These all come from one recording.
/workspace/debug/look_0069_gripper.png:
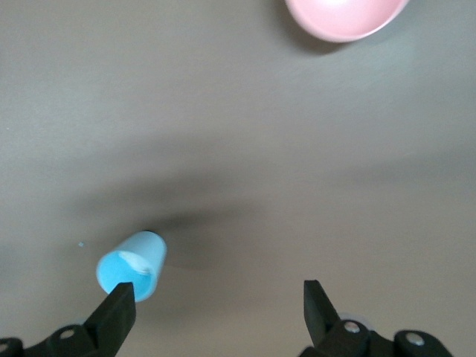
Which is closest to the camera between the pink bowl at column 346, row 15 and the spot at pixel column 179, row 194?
The pink bowl at column 346, row 15 and the spot at pixel column 179, row 194 differ in depth, and the closer of them is the pink bowl at column 346, row 15.

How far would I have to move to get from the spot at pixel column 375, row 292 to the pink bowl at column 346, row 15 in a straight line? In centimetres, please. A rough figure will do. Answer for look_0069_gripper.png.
Measured in 3D, the distance from the spot at pixel column 375, row 292 to the pink bowl at column 346, row 15 is 40 centimeters.

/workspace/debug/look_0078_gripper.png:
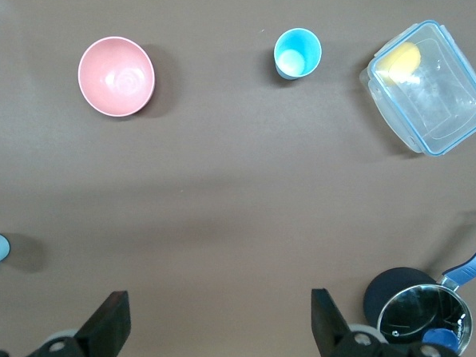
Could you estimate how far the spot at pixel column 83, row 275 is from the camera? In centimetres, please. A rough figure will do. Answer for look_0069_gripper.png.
The spot at pixel column 83, row 275 sits 47 centimeters from the camera.

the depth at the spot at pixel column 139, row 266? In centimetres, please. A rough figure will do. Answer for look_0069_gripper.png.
Seen from the camera, the spot at pixel column 139, row 266 lies at a depth of 38 centimeters.

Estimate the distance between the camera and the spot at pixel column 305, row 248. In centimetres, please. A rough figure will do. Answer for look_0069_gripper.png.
The depth at the spot at pixel column 305, row 248 is 43 centimeters.

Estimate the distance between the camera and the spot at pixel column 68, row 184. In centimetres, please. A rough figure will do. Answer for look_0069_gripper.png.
The distance between the lens and the spot at pixel column 68, row 184 is 42 centimeters.

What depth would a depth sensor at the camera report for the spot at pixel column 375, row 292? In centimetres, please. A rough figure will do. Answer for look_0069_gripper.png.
The estimated depth of the spot at pixel column 375, row 292 from the camera is 45 centimeters.

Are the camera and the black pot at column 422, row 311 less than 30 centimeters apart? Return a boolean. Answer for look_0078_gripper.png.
False

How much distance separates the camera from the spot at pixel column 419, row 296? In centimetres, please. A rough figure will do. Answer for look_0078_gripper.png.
The z-distance from the camera to the spot at pixel column 419, row 296 is 59 centimeters.

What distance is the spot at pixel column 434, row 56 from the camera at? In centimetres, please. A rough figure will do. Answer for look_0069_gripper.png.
From where the picture was taken, the spot at pixel column 434, row 56 is about 35 centimeters away.

